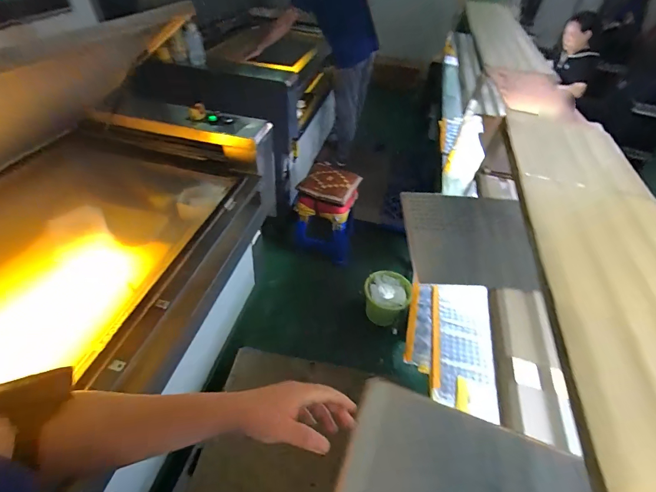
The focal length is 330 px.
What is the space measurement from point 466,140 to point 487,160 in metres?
0.510

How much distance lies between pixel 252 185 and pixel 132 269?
546mm

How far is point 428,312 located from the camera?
108.5 centimetres

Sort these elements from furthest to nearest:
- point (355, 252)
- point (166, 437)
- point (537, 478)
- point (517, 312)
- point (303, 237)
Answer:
point (355, 252) > point (303, 237) > point (517, 312) > point (537, 478) > point (166, 437)

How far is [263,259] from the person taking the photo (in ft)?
6.735

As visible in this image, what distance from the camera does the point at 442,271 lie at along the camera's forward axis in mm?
910

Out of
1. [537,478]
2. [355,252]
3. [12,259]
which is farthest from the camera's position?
[355,252]

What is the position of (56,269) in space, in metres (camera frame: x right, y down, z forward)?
(-0.975, 0.084, 1.185)

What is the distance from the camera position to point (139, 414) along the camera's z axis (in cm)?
38.2

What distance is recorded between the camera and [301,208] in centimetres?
196.8

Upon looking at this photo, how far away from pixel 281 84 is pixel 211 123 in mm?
587

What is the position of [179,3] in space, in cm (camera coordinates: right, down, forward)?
(-36.5, -59.8, 81.3)

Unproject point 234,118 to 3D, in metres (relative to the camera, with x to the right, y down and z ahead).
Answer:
(-0.371, -0.503, 1.301)

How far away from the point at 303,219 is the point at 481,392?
53.62 inches

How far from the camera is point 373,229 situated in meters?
2.350

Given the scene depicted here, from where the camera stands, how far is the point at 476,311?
1.103 meters

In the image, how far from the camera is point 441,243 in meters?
0.886

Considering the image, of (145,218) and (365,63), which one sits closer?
(145,218)

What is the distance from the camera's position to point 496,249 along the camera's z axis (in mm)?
873

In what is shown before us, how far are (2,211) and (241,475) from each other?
49.36 inches

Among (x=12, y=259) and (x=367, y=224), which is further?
(x=367, y=224)

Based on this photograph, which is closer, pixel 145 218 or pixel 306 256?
pixel 145 218

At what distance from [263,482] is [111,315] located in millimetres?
831
